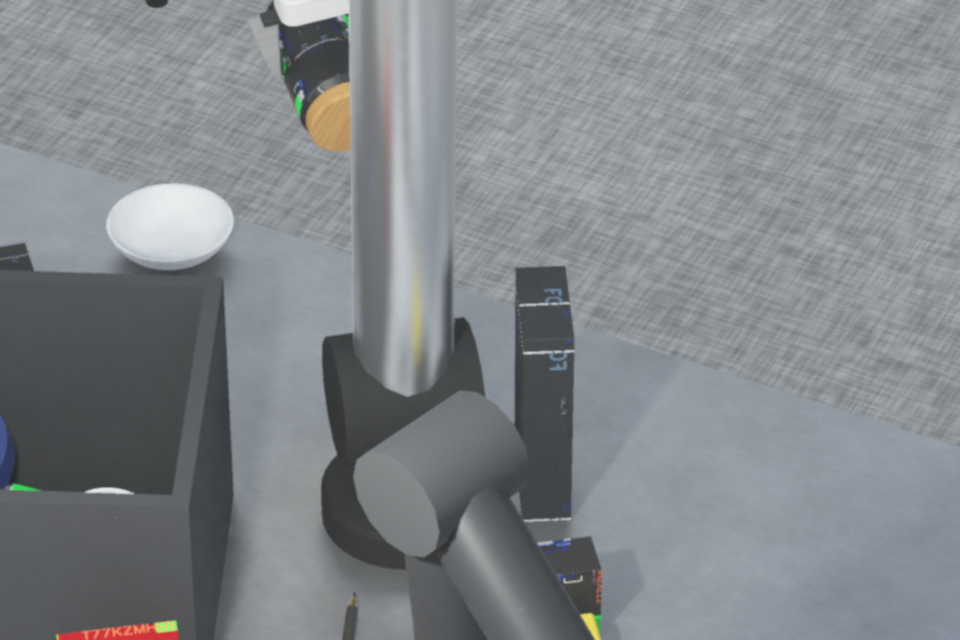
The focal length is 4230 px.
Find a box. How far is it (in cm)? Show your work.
Position in the image: (544, 390)
Edge pixels: (543, 521), (545, 266)
Apparent size = √((545 − 543)² + (521 − 266)²) = 255 px
Real size ≈ 20.4 cm
Depth = focal length × real size ÷ apparent size = 4230 × 20.4 ÷ 255 = 338.4 cm
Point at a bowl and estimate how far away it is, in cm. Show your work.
Position in the image: (170, 225)
Edge pixels: (106, 227), (232, 227)
Apparent size = 232 − 106 = 126 px
Real size ≈ 10.5 cm
Depth = focal length × real size ÷ apparent size = 4230 × 10.5 ÷ 126 = 352.5 cm
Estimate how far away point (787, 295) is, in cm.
477.6
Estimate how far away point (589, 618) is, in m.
3.157
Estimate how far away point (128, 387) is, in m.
3.242
